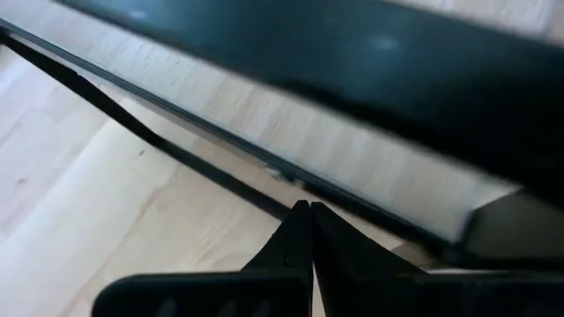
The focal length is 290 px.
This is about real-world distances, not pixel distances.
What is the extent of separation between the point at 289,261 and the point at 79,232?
0.236m

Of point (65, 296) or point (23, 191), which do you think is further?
point (23, 191)

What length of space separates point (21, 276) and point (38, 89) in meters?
0.190

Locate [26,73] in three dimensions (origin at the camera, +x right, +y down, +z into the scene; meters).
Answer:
(-0.281, -0.096, 0.308)

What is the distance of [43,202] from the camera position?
0.243 m

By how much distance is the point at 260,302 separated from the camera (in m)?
0.036

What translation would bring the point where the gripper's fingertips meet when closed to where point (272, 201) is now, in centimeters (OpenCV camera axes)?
(-1.9, 1.0, 10.1)

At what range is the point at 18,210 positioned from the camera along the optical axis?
24.5cm

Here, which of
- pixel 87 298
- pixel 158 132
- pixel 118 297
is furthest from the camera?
pixel 158 132

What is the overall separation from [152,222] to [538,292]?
22.9 cm

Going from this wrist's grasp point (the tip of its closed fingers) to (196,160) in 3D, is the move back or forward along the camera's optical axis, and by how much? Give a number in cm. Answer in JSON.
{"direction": "forward", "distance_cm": 12.4}

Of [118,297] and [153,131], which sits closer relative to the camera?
[118,297]

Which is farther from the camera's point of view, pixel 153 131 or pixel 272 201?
pixel 153 131

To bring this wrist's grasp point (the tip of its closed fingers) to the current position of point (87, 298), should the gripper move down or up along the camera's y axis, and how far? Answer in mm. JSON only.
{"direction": "down", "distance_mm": 82}

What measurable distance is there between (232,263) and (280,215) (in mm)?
47

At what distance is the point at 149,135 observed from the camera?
0.250 m

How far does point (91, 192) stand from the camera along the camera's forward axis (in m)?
0.239

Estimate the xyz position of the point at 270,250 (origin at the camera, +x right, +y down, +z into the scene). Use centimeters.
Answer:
(-0.3, 2.1, 6.8)

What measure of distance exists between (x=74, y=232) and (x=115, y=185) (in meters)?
0.047

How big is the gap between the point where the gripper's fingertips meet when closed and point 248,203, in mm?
110

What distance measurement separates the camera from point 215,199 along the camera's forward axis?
218mm

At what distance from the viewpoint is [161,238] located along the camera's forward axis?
8.42 inches

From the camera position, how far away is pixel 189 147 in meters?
0.239

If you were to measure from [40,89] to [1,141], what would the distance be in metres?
0.063

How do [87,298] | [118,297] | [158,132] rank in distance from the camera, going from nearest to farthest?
[118,297], [87,298], [158,132]

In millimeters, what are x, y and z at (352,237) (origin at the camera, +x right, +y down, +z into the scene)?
(18, 20, 75)

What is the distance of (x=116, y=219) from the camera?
226mm
